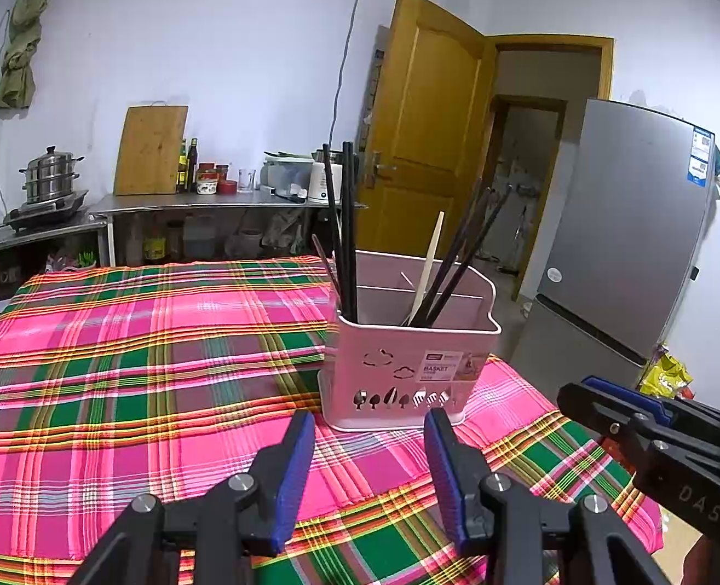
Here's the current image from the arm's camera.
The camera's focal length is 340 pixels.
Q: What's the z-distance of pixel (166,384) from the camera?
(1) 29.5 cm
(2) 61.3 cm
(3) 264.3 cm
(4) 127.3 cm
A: 1
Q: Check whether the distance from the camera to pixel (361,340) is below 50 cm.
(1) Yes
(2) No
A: 1
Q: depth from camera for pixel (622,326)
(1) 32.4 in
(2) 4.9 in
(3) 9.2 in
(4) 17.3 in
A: 1
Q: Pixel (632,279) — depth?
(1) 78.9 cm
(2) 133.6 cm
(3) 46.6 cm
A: 1
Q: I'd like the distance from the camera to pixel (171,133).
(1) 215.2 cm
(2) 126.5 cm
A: 2
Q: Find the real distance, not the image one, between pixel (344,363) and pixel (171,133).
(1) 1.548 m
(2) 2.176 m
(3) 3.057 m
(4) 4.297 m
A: 1
